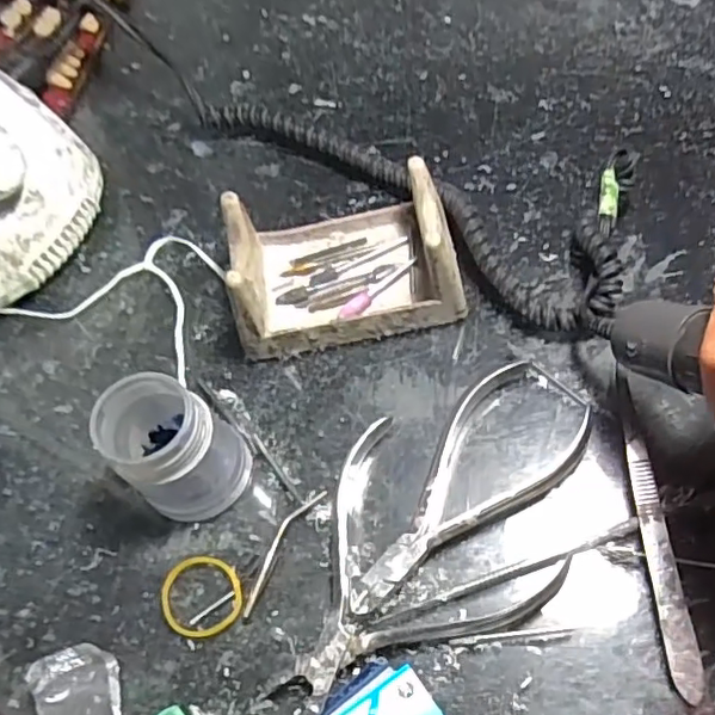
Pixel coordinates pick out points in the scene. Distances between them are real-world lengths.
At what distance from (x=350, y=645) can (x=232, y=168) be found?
253 mm

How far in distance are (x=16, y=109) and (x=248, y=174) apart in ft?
0.325

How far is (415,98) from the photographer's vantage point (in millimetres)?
401

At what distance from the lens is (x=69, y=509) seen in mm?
310

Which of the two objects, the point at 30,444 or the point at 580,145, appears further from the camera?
the point at 580,145

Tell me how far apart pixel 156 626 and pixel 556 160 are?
0.285 m

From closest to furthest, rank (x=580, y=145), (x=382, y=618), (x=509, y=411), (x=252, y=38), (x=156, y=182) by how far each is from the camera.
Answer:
(x=382, y=618) < (x=509, y=411) < (x=580, y=145) < (x=156, y=182) < (x=252, y=38)

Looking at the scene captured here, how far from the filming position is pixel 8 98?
14.11 inches

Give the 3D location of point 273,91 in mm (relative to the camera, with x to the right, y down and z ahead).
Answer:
(-39, -138, 423)

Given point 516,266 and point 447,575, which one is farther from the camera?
point 516,266

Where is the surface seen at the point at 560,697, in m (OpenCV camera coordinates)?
(0.074, 0.124, 0.229)

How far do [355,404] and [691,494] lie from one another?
0.481ft

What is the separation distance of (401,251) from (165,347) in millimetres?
117

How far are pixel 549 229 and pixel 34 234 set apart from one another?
23.4cm

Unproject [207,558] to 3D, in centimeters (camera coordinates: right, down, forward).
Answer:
(-5.8, 8.2, 28.5)

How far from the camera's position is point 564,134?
37.1 cm

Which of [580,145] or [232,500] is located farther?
[580,145]

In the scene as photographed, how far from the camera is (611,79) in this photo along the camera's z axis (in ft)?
1.266

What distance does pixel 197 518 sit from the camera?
0.966ft

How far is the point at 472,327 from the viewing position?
32.1cm

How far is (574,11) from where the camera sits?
41.5 centimetres

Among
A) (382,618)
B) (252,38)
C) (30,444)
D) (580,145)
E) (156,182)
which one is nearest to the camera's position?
(382,618)

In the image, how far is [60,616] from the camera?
0.285m
